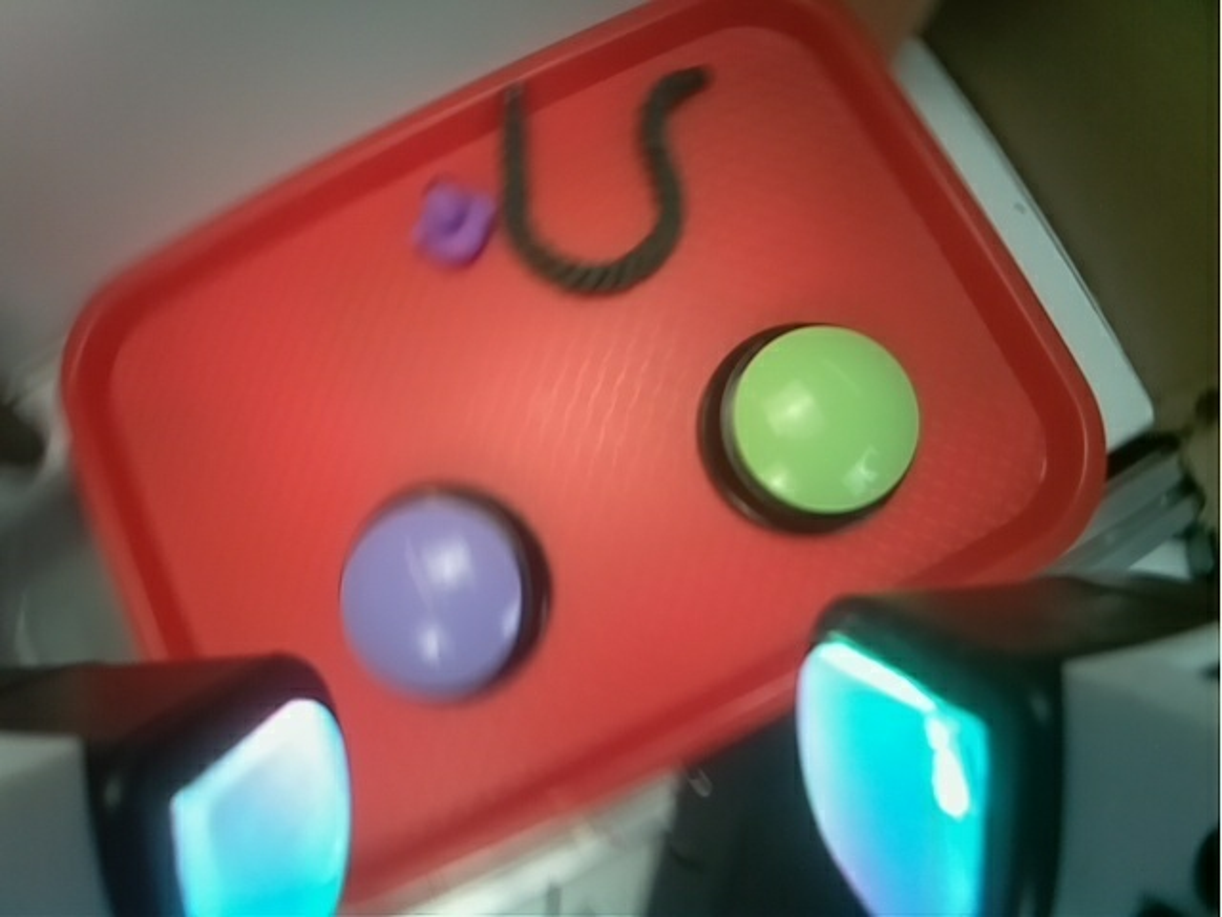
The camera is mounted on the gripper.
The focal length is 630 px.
1. What distance separates the duck from the camera (inches)?
11 inches
2. 0.7 inches: is the duck wider than that? (yes/no)
yes
